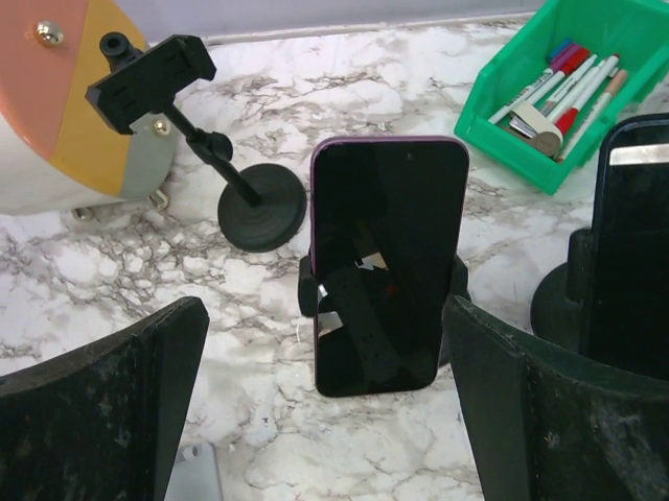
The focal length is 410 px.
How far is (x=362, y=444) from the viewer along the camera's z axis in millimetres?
392

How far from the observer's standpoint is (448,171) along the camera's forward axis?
18.2cm

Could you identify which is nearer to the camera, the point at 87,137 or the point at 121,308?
the point at 87,137

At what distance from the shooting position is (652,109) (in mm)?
410

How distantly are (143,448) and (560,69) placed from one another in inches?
19.89

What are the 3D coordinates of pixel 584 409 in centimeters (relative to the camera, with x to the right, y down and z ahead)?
(3.8, 2.4, 6.3)

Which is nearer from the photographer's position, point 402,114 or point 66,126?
point 66,126

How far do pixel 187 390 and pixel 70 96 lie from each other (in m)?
0.387

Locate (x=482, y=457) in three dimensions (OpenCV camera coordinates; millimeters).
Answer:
(39, 55, 109)

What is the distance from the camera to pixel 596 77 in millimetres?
416

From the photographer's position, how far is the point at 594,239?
18.5 centimetres

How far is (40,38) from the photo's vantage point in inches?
14.27

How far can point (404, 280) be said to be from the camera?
0.665 ft

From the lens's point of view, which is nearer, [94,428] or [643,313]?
[94,428]

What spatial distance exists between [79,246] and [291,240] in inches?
12.42

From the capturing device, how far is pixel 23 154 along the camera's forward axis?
0.363m

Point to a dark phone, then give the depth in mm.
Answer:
(389, 261), 197 mm

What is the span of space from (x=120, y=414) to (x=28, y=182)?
414mm
